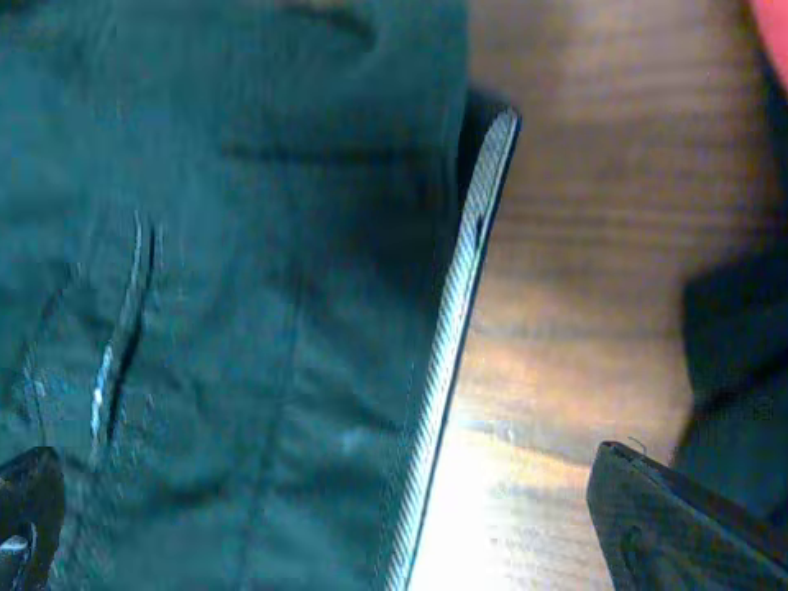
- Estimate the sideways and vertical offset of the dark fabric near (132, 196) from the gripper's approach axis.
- 2.8 in left / 0.9 in up
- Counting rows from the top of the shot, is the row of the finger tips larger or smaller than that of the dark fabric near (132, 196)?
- larger
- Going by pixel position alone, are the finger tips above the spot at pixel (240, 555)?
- yep
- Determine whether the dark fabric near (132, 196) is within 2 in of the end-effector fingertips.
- nope
